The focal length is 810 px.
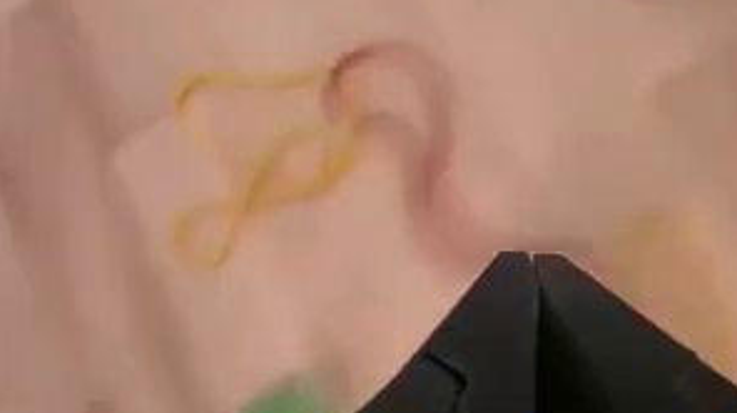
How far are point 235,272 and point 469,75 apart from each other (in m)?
0.108

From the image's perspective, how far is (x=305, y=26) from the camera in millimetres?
293

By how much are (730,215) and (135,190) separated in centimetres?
21.2

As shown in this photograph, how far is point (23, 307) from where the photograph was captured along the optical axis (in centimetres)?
32.9

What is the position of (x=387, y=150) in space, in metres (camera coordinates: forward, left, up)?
(0.278, -0.007, 0.019)

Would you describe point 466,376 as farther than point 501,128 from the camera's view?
No

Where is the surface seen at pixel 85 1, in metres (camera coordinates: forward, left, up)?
(0.331, 0.112, 0.082)

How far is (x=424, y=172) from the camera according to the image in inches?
10.71

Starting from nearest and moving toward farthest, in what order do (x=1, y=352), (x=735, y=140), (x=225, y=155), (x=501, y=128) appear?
1. (x=735, y=140)
2. (x=501, y=128)
3. (x=225, y=155)
4. (x=1, y=352)

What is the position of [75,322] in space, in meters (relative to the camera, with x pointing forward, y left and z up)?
(0.320, 0.108, -0.043)

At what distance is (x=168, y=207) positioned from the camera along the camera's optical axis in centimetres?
30.9

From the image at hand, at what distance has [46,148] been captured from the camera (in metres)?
0.332

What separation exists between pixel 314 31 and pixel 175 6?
0.061m

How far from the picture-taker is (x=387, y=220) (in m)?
0.276

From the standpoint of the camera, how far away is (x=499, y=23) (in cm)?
26.6

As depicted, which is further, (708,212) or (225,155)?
(225,155)

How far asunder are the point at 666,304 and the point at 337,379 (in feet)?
0.364

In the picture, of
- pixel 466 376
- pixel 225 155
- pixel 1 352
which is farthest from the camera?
pixel 1 352

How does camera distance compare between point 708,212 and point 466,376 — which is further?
point 708,212

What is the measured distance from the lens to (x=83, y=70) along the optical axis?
1.077ft

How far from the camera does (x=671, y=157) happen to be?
242 millimetres

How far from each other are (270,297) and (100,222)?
0.253ft
